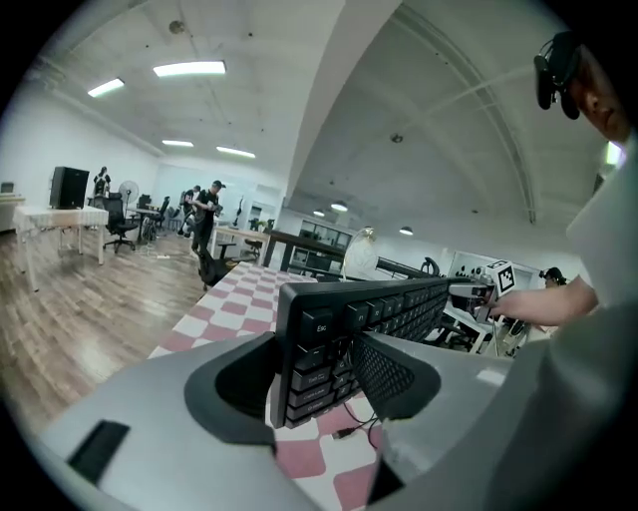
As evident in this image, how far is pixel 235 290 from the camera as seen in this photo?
1.951ft

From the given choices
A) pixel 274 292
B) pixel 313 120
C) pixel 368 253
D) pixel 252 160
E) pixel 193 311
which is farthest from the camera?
pixel 252 160

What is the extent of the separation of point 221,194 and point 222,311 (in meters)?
6.132

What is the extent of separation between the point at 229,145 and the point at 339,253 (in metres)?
6.268

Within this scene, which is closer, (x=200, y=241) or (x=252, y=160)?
(x=200, y=241)

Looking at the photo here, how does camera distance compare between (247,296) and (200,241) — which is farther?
(200,241)

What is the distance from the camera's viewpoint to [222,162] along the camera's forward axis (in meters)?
4.875

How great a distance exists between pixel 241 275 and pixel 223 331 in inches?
18.10

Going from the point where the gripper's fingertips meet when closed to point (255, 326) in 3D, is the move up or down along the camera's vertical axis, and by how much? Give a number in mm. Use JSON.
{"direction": "down", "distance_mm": 166}

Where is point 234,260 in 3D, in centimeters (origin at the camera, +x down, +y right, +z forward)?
(5.9, -113.3, 187.7)

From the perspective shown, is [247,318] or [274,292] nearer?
[247,318]

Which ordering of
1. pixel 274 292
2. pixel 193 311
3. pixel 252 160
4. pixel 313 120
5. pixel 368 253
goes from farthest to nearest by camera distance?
pixel 252 160, pixel 313 120, pixel 274 292, pixel 368 253, pixel 193 311

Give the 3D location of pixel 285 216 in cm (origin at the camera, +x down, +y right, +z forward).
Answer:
(-221.4, -182.3, 797.2)

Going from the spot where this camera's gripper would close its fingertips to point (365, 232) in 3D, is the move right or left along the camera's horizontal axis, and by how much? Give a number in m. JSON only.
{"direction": "right", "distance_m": 0.192}

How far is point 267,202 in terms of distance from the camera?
19.955 feet

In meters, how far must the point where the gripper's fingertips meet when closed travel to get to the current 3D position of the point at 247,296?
0.575

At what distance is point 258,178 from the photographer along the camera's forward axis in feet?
17.516

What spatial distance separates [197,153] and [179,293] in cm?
638.8

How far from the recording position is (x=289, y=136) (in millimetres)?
3750

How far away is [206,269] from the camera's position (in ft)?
4.595

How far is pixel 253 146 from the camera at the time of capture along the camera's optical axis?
4409mm

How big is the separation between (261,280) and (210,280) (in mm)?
1037

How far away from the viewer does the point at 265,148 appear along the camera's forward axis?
14.578 ft

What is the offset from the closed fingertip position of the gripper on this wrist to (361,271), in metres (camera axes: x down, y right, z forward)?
(0.008, 0.162, 0.481)

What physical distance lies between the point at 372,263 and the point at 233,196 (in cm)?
613.2

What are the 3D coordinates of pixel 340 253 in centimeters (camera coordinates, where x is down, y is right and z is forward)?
(-3.1, 18.4, 129.0)

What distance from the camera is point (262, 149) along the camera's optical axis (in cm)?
452.0
